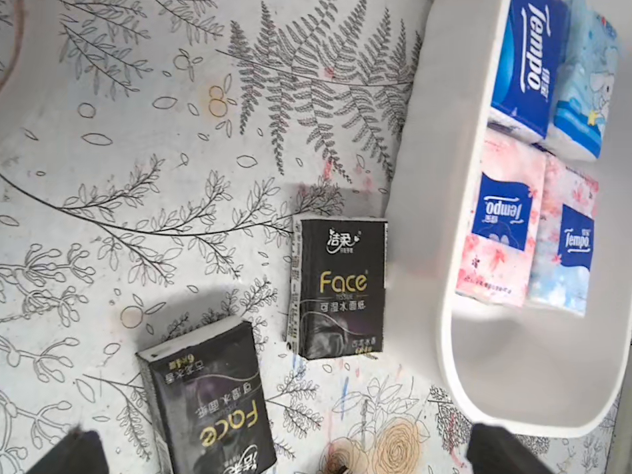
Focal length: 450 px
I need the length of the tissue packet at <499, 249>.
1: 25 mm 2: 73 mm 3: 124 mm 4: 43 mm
2: 73 mm
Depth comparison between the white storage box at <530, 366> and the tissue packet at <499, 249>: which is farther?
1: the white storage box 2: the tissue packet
1: the white storage box
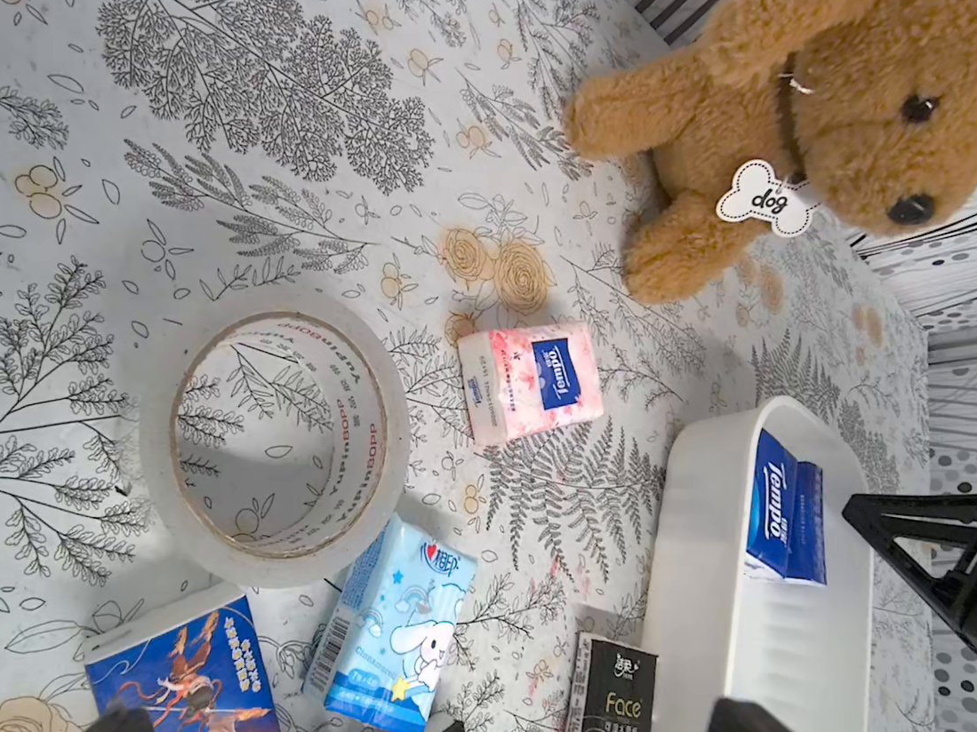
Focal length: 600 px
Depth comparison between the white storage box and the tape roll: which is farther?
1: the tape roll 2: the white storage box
2: the white storage box
